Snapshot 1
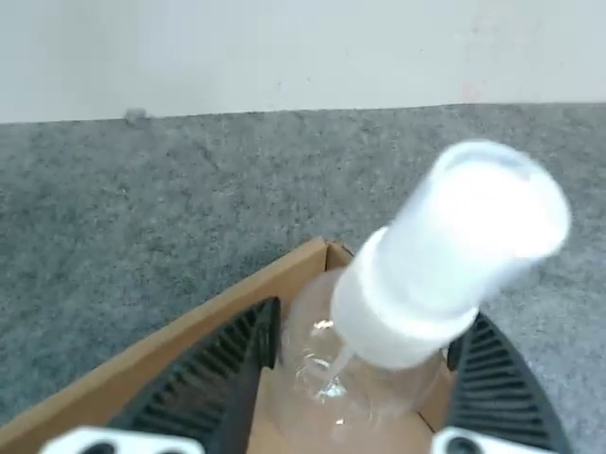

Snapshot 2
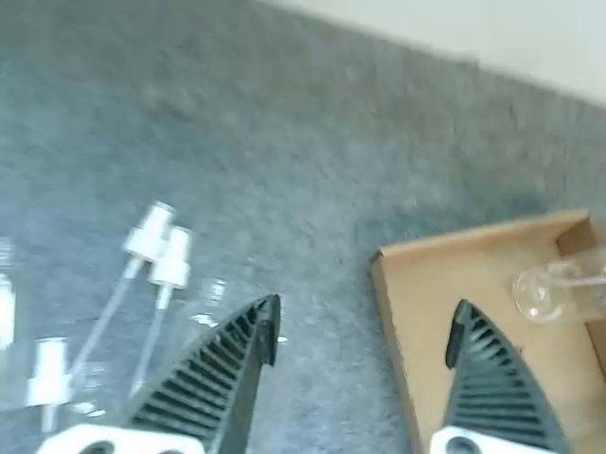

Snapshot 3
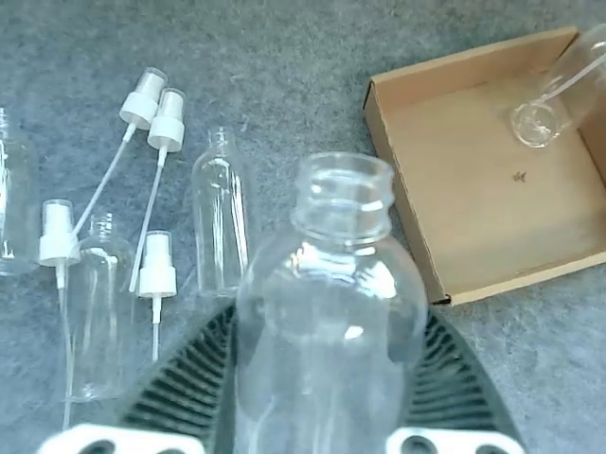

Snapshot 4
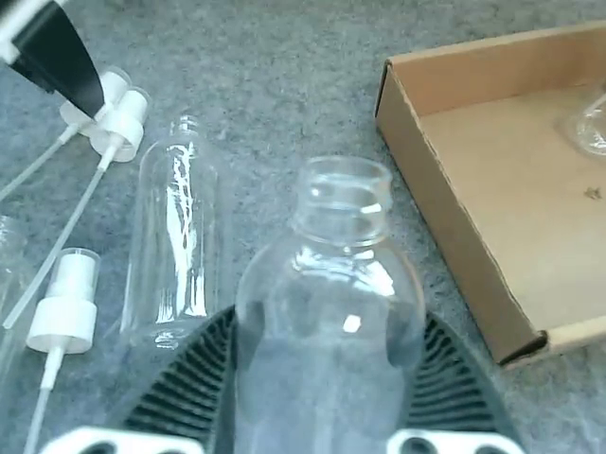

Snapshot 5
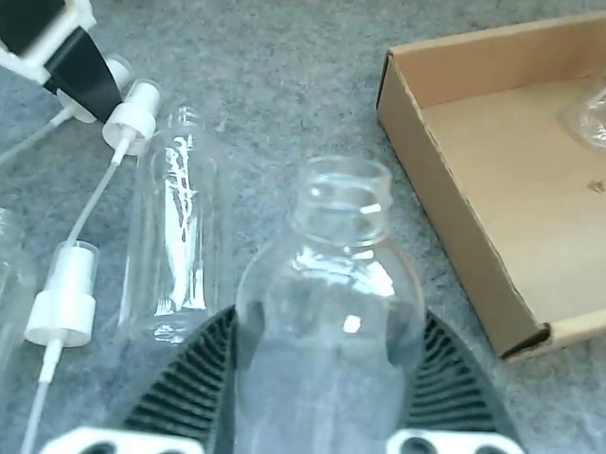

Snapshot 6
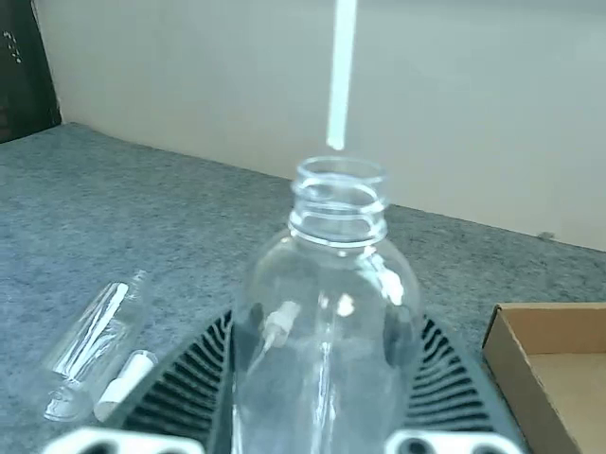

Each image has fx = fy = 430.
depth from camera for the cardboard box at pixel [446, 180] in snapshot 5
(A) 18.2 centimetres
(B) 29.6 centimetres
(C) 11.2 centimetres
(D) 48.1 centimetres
(A) 18.2 centimetres
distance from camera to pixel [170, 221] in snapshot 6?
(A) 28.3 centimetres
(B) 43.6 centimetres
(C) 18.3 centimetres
(B) 43.6 centimetres
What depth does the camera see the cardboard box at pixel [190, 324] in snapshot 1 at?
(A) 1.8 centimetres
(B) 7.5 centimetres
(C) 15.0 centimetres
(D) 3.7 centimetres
(C) 15.0 centimetres
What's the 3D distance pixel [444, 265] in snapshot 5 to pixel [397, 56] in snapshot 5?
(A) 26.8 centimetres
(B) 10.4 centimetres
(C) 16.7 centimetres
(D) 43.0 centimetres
(B) 10.4 centimetres
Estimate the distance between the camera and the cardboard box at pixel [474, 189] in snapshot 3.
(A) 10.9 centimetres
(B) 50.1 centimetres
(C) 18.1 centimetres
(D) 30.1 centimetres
(D) 30.1 centimetres
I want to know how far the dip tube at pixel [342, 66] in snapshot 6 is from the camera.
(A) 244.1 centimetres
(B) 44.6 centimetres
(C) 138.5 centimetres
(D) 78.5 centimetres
(B) 44.6 centimetres
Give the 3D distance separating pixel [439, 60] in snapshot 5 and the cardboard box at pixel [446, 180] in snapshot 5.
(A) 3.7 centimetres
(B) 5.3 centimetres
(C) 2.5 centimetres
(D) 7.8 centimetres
(D) 7.8 centimetres
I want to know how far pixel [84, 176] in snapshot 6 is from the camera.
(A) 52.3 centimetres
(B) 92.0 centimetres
(A) 52.3 centimetres
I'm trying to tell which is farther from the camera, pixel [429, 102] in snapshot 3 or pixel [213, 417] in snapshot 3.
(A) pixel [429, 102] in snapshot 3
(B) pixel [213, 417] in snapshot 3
(A) pixel [429, 102] in snapshot 3
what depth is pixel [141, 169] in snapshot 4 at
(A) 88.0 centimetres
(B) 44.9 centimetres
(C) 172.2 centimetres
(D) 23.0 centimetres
(D) 23.0 centimetres
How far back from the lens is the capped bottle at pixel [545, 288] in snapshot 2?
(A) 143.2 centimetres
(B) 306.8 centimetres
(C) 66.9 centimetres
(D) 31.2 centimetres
(D) 31.2 centimetres
